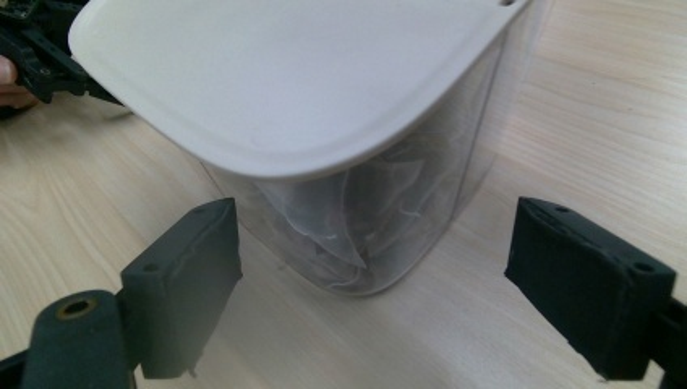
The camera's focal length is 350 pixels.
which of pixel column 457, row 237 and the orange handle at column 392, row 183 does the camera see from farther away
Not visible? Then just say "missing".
missing
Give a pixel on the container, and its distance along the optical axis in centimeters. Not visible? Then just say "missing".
column 381, row 219, 12.6 cm
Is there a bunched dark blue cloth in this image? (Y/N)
N
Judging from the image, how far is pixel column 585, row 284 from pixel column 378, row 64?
7.5 cm
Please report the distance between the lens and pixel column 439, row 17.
10.5 cm
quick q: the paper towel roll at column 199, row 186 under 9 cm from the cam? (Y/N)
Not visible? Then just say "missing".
missing
